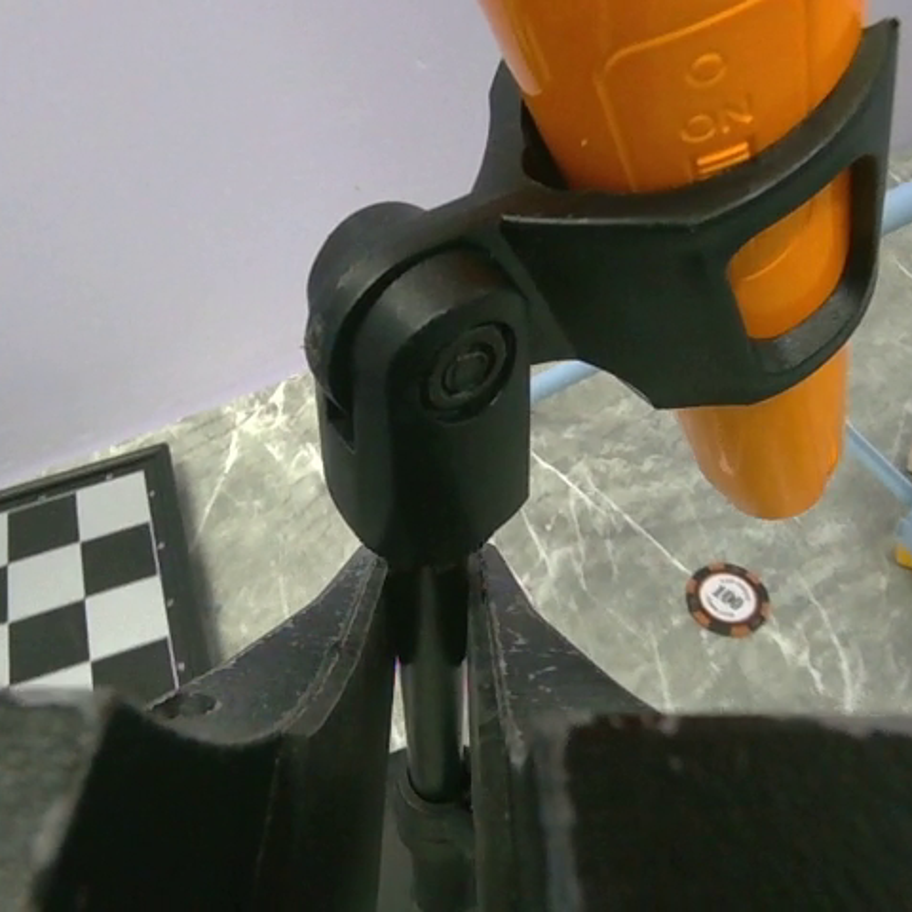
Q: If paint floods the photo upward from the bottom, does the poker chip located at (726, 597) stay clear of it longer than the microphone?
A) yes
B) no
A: B)
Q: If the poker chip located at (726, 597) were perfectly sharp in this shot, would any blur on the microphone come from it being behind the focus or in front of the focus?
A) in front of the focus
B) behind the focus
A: A)
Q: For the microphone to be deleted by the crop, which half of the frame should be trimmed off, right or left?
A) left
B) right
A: B)
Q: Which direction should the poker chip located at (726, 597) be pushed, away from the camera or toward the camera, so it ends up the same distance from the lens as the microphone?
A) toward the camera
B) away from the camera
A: A)
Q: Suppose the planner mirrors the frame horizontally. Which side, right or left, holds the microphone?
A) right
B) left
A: B)
